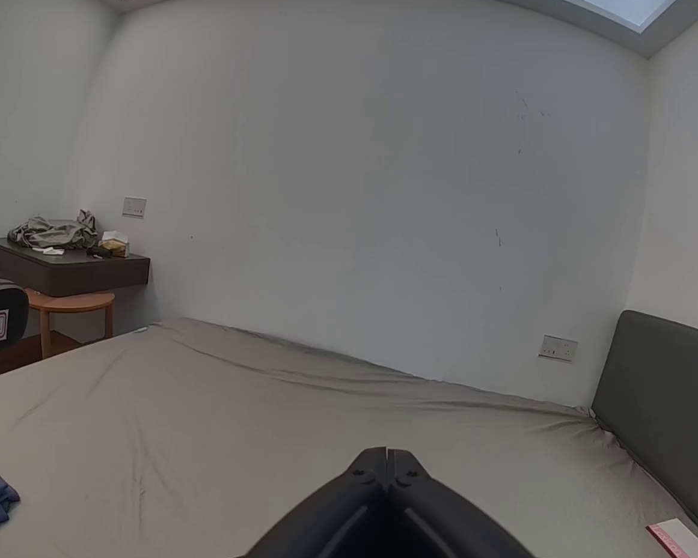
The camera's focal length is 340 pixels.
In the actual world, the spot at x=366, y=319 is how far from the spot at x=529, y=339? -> 0.71 m
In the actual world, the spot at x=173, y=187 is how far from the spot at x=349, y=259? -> 0.98 m
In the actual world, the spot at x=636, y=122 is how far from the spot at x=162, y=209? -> 2.37 m
